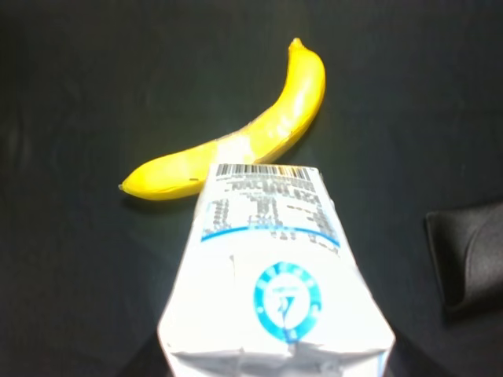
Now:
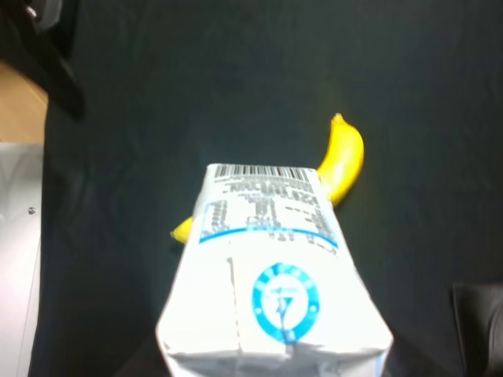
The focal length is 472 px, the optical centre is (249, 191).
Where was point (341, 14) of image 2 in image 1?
out of view
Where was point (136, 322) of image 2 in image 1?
[94, 283]
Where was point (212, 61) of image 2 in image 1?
out of view
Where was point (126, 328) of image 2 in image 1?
[85, 291]
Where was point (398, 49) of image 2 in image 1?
out of view
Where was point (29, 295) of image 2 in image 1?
out of view
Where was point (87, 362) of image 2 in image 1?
[46, 329]
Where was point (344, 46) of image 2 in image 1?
out of view
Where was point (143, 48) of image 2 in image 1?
out of view
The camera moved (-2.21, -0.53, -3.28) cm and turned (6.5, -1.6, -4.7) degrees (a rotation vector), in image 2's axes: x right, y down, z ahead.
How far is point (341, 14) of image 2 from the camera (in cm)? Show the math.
In image 1: out of view, so can't triangulate
Estimated depth ≈ 39.9 cm
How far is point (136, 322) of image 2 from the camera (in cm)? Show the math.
In image 1: (94, 283)
Lens distortion: small
Corrected for the turn = (94, 283) rotated by (-6.5, 1.6, 4.7) degrees = (95, 326)
Parallax in x = 95 - 136 = -41 px
Pixels from centre = 95 - 249 = -154 px
Depth = (focal length * move right - pixels from centre * move ahead) / parallax = (472 * (-2.21) - (-154) * (-3.28)) / (-41) = (-1043.12 - 505.12) / (-41) = -1548.24 / (-41) = 37.8 cm
